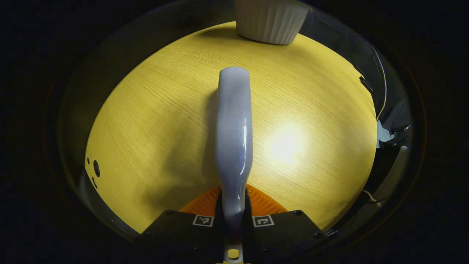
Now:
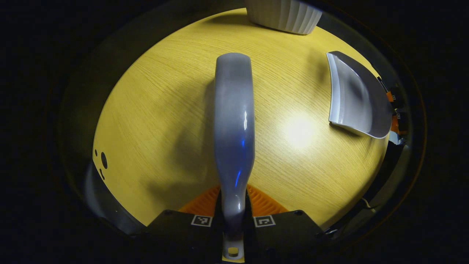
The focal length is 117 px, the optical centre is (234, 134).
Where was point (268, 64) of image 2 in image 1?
[257, 75]
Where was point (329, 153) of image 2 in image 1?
[322, 150]
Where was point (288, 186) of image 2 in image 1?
[289, 185]
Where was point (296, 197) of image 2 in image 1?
[299, 195]
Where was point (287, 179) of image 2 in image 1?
[286, 178]
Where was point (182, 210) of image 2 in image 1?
on the gripper
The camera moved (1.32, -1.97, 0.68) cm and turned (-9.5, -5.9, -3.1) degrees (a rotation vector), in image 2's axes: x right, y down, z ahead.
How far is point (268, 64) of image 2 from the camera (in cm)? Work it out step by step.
Same point in image 1: (257, 75)
Lens distortion: too large to triangulate
Depth by eye ≈ 14.5 cm
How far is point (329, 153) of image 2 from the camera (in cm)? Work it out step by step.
Same point in image 1: (322, 150)
Lens distortion: too large to triangulate
Depth by eye ≈ 13.2 cm
